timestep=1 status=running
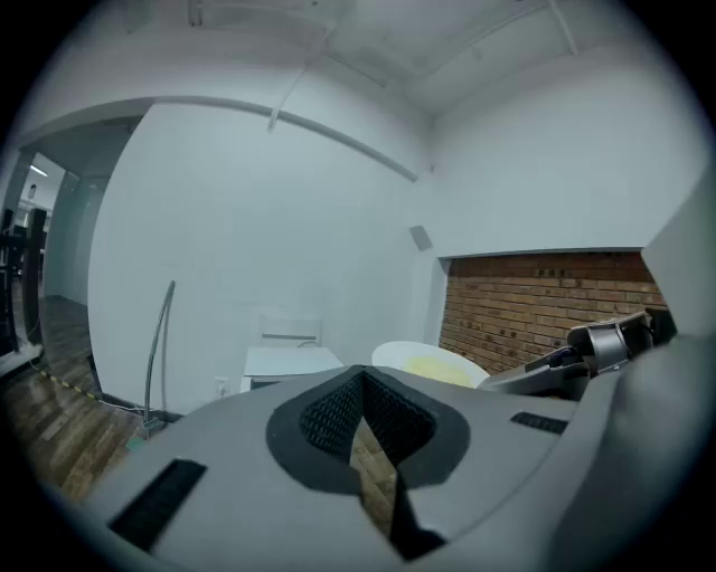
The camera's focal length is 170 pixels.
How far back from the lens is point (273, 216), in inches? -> It's roughly 32.3 in from the lens.
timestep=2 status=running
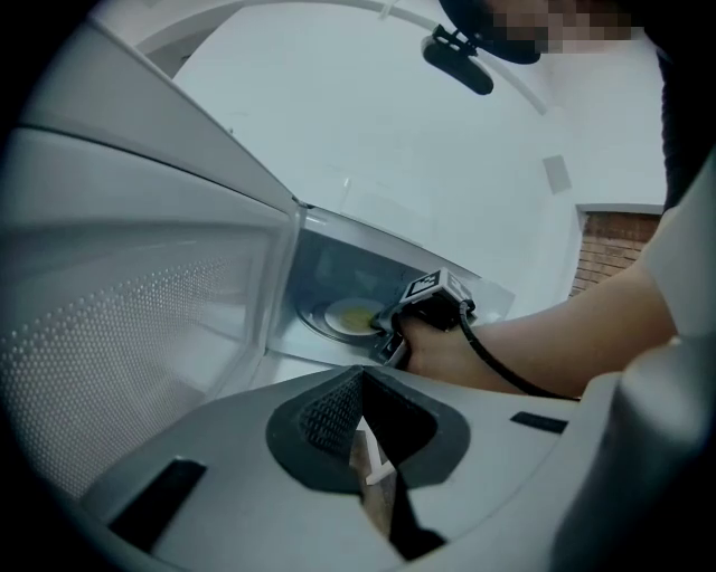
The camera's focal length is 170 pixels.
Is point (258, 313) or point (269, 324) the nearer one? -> It's point (258, 313).
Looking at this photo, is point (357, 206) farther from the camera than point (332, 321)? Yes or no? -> yes
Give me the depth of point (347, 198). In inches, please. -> I'd estimate 20.2 in.
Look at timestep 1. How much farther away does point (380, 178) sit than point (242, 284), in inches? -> It's 14.6 in farther away.
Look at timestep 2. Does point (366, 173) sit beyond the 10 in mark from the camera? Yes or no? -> yes
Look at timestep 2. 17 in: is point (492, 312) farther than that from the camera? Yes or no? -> no
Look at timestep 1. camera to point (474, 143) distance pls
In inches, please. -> 38.1 in or so.
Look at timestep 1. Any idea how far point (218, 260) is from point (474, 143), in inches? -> Around 76.9 in.
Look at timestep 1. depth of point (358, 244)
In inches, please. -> The depth is 42.5 in.
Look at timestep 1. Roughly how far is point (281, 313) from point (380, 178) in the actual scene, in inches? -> Best guess: 45.5 in.
